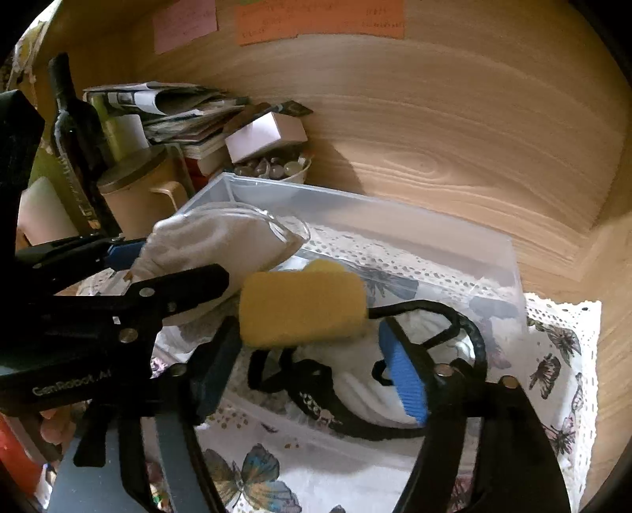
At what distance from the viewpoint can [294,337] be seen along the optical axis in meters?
0.105

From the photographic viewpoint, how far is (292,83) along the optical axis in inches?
9.32

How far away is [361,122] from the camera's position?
245 mm

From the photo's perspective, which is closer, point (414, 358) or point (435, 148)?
point (414, 358)

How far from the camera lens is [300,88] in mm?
240

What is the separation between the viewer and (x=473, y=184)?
23.3cm

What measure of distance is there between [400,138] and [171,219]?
0.814 feet

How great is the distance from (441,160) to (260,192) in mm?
205

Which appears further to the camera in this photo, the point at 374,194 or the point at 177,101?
the point at 374,194

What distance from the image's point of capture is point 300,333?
10.5 cm

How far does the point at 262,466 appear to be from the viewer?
11.4cm

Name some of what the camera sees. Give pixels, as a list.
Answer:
- strapped cloth (357, 379)

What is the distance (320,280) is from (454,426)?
0.280 ft

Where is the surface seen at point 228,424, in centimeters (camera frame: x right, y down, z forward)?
(-5.6, 11.2, 13.4)

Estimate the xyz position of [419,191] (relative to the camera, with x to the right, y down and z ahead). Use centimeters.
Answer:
(13.8, -8.8, 27.6)

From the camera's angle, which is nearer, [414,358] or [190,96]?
[414,358]

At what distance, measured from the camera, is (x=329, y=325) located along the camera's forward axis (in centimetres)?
10.6

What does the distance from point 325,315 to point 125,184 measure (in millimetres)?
212
